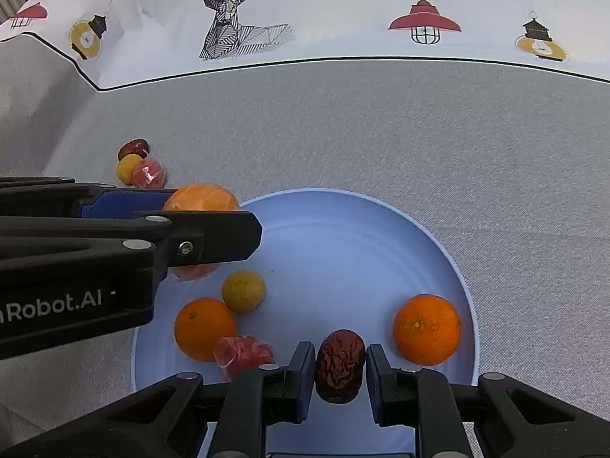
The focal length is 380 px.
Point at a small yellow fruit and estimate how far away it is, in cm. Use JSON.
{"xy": [243, 289], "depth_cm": 21.8}
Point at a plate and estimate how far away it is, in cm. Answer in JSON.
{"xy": [340, 260], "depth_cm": 23.6}
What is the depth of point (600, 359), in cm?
18.5
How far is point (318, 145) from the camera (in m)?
0.30
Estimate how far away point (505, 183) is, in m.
0.26
